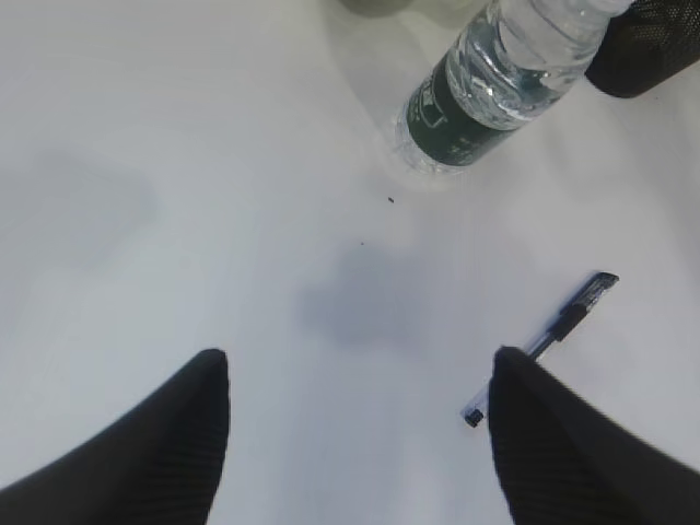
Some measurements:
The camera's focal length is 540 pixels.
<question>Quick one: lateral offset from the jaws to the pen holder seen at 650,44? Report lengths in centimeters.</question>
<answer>19.9 right</answer>
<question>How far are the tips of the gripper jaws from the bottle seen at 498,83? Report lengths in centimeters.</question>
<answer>18.7</answer>
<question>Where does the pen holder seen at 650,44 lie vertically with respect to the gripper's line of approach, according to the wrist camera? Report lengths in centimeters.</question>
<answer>6.7 up</answer>
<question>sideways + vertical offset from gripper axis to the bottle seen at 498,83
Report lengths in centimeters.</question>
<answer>6.7 right, then 5.2 up</answer>
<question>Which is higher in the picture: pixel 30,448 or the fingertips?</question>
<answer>the fingertips</answer>
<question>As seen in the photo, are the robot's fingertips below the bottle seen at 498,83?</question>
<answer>yes</answer>
